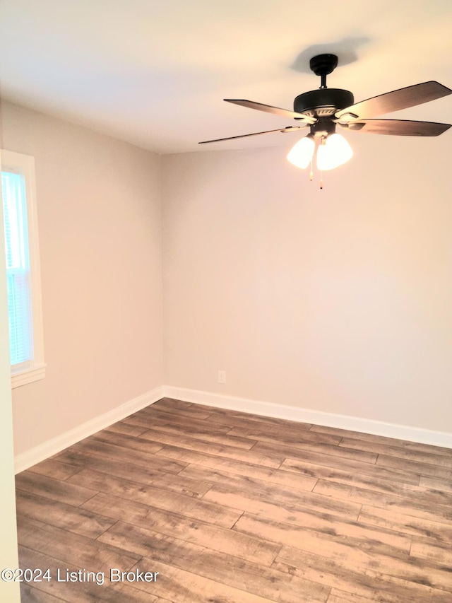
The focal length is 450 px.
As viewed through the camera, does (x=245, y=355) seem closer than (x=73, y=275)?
No

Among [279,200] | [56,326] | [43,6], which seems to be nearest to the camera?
[43,6]

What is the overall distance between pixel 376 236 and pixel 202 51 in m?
2.09

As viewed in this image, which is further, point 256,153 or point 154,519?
point 256,153

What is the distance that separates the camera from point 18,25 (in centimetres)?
182

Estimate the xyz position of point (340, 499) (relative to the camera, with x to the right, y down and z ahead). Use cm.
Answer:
(70, 121, 274)

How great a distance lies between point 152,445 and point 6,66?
263 cm

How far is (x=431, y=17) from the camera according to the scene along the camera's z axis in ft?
5.65

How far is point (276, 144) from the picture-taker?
3.77 metres

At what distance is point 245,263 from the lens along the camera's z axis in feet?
13.4

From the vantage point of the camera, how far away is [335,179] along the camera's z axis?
3.65 metres

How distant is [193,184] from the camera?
4.21 m

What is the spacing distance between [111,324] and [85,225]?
0.87 m

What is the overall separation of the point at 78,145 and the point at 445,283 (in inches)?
116

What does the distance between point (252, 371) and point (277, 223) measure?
4.45 ft

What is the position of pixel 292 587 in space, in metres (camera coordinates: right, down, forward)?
(0.30, 1.29, 2.04)

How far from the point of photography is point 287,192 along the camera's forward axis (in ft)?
12.6

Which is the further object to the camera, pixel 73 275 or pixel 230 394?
pixel 230 394

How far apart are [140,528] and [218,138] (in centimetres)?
283

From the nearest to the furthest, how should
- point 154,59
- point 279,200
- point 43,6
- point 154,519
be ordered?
1. point 43,6
2. point 154,59
3. point 154,519
4. point 279,200

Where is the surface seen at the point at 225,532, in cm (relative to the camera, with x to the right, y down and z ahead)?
(0, 124, 242)

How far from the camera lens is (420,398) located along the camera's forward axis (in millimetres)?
3537

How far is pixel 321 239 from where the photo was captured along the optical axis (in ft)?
12.3
